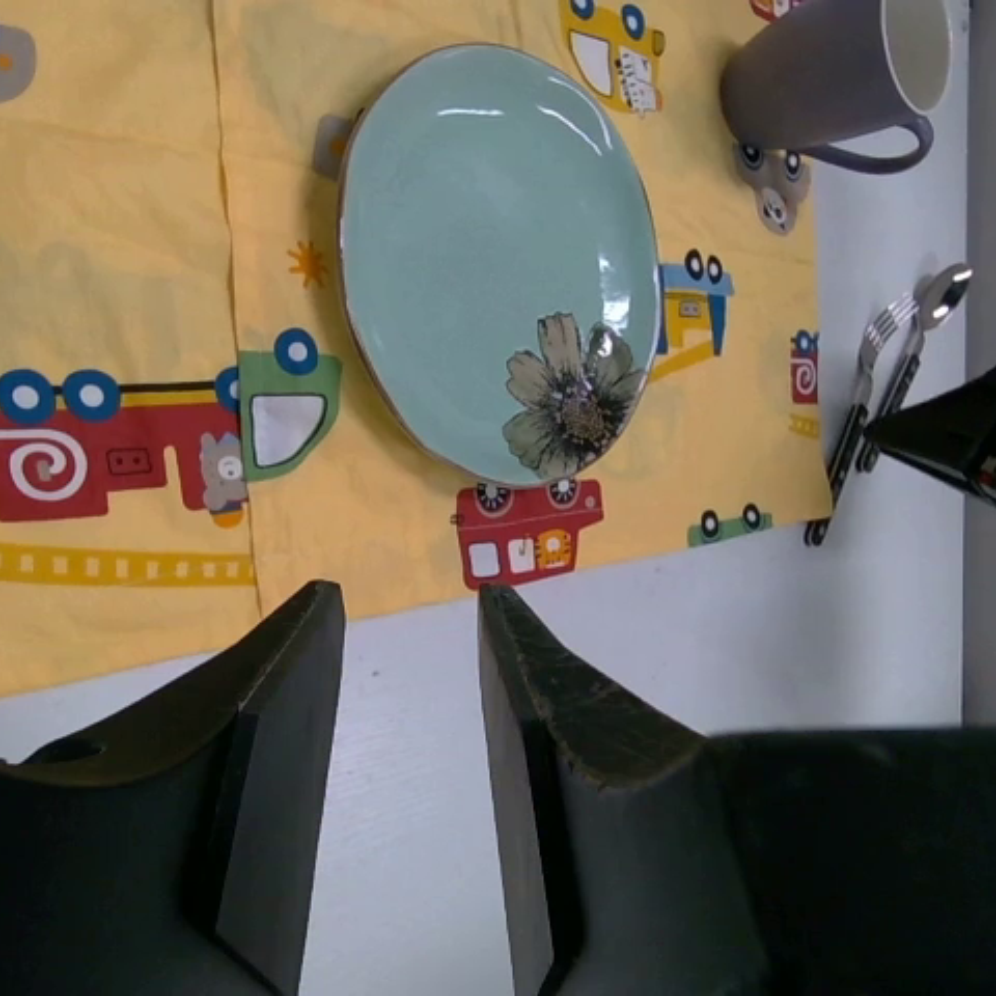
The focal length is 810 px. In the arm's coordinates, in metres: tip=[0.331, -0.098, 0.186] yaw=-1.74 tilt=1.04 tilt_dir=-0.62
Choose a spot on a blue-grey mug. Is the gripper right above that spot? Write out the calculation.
Blue-grey mug: at (839, 71)
Spot straight below the gripper: (132, 557)
Gap right in the image ≈ 0.344 m
Gap up in the image ≈ 0.247 m
Image right, in the arm's axes = (cos(yaw), sin(yaw)) = (cos(-1.74), sin(-1.74)) = (-0.168, -0.986)
Image up, in the arm's axes = (-sin(yaw), cos(yaw)) = (0.986, -0.168)
Move = gap right × image right + gap up × image up = 0.344 × (-0.168, -0.986) + 0.247 × (0.986, -0.168) = (0.186, -0.381) m
New position = tip + move = (0.331, -0.098) + (0.186, -0.381) = (0.517, -0.479) m
Length of the move = √(0.186² + (-0.381)²) = 0.424 m
Lined up (within 0.02 m)? 0.424 ≥ 0.02, so no
